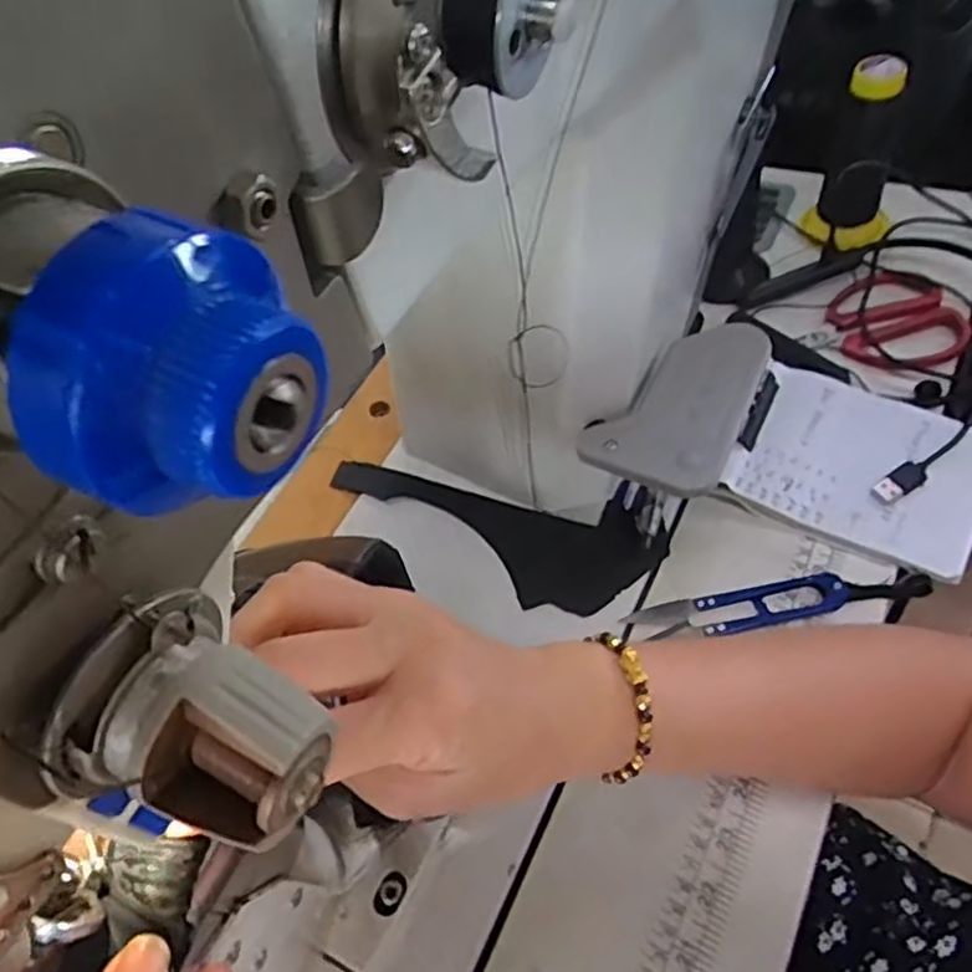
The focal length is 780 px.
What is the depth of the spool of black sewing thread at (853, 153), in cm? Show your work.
Edges: (903, 58), (834, 250)
Actual size ~ 13.8 cm
Apparent size = sqrt((903 - 834)**2 + (250 - 58)**2) = 204 px
Distance = focal length * actual size / apparent size = 780 * 13.8 / 204 = 52.8 cm
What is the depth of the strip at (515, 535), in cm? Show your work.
Edges: (332, 485), (640, 513)
Actual size ~ 18.6 cm
Apparent size = sqrt((640 - 332)**2 + (513 - 485)**2) = 309 px
Distance = focal length * actual size / apparent size = 780 * 18.6 / 309 = 47.0 cm
